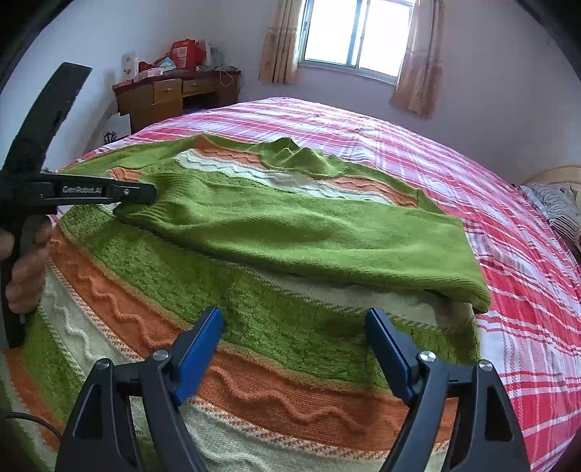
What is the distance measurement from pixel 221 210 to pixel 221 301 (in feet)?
0.281

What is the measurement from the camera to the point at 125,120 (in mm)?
1139

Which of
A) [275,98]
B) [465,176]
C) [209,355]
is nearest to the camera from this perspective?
[209,355]

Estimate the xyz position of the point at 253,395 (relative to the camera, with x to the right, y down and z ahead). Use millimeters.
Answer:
(-18, 66, 84)

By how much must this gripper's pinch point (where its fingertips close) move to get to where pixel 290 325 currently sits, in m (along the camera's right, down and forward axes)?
(-0.002, 0.004, -0.013)

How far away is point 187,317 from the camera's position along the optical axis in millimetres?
110

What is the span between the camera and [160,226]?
0.488ft

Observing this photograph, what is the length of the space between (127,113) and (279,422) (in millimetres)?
2028

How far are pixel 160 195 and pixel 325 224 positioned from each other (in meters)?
0.151

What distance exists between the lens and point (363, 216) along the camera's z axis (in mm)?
198

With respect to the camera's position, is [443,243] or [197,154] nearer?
[443,243]

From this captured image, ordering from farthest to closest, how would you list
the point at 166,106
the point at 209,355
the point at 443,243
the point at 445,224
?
the point at 166,106, the point at 445,224, the point at 443,243, the point at 209,355

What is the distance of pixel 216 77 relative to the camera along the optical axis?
1476 mm

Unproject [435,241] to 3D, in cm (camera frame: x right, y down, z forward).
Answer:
(12.8, -0.7, 17.1)

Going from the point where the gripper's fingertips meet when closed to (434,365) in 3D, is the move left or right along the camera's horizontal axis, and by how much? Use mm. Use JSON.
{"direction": "right", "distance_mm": 50}

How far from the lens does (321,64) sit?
4.944 ft

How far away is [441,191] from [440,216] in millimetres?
166

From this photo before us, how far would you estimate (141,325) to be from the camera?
0.327 feet

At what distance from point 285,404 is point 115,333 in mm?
102

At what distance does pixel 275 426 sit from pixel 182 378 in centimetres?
4.7

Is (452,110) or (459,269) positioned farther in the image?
(452,110)

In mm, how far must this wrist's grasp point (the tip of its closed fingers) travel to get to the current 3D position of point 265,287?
23

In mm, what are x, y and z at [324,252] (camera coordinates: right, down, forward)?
(22, 2, 150)

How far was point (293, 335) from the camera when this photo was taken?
112 mm

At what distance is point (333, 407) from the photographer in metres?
0.084

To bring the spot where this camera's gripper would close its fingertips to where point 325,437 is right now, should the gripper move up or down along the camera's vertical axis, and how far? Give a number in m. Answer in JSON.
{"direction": "down", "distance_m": 0.048}

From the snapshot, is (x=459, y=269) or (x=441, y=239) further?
(x=441, y=239)
